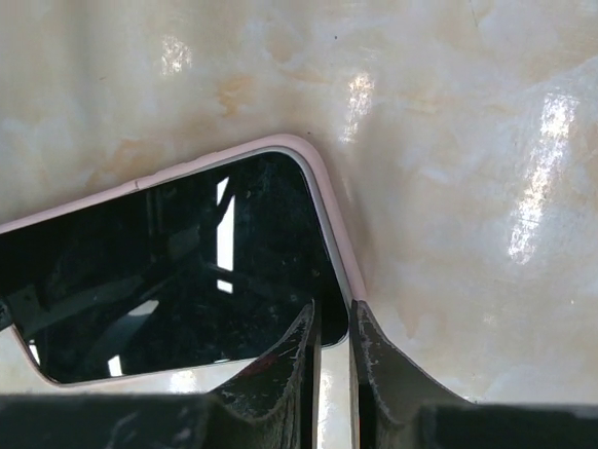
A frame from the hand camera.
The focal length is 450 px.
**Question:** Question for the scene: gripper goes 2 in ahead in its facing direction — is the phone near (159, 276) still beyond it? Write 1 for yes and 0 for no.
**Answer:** 0

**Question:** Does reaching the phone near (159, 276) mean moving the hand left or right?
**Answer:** Left

